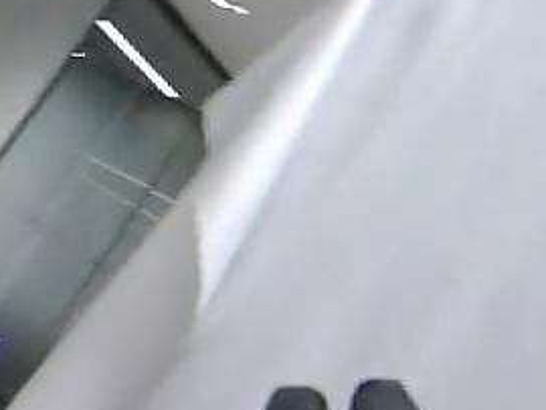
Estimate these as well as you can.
1. Which sits further from the lens, the spot at (166, 83) or the spot at (126, 336)?
A) the spot at (126, 336) B) the spot at (166, 83)
B) the spot at (166, 83)
2. What is the distance between the camera and the spot at (168, 112)?
A) 24.90 meters B) 9.38 meters C) 15.28 meters D) 5.76 meters
D) 5.76 meters
3. the depth at the spot at (160, 97)?
A) 2.84 meters B) 5.72 meters
B) 5.72 meters
4. Is it the spot at (152, 239) or the spot at (128, 67) that's closer to the camera?
A) the spot at (152, 239) B) the spot at (128, 67)
A) the spot at (152, 239)
